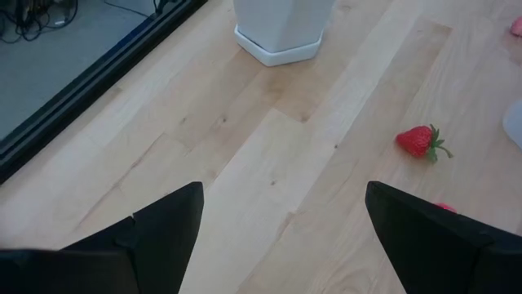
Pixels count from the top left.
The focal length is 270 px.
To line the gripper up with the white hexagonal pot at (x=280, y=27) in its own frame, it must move 8.4 cm up.
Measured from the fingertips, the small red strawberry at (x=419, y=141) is 23.4 cm away.
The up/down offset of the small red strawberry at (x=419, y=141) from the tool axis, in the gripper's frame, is 3.3 cm down.
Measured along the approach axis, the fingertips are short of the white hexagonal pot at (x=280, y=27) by 23.7 cm.
